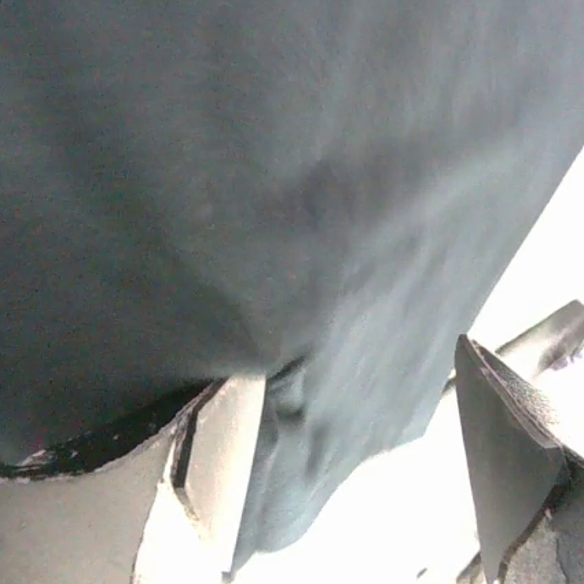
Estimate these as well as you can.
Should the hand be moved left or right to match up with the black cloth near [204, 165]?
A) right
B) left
B
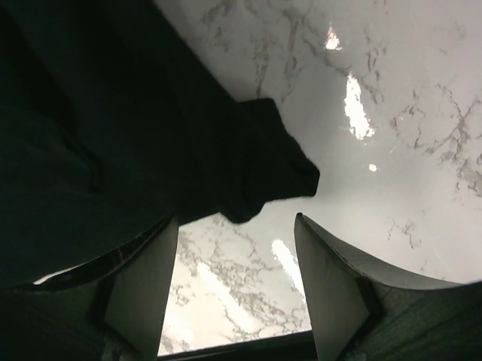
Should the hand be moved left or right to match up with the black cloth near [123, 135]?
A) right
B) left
B
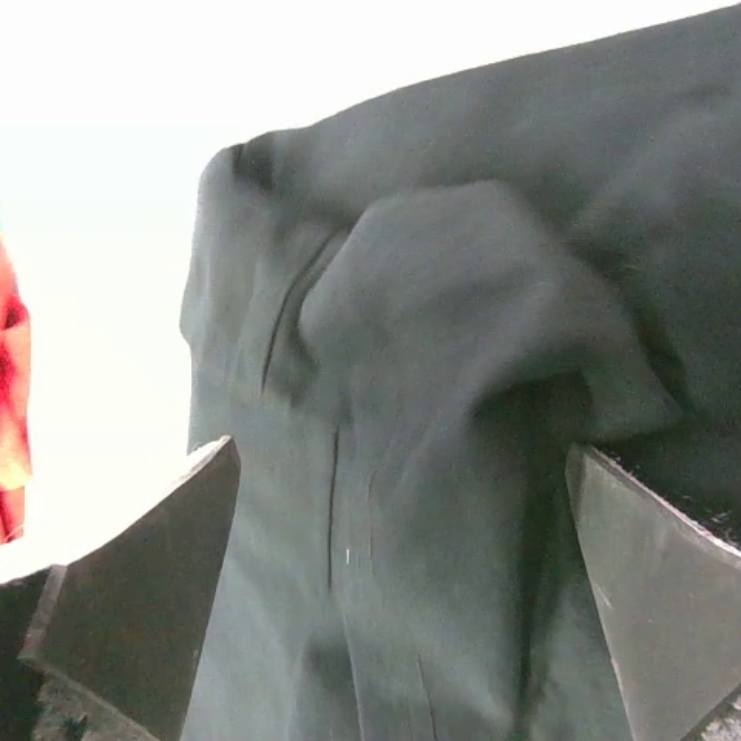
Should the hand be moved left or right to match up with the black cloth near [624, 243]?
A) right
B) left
A
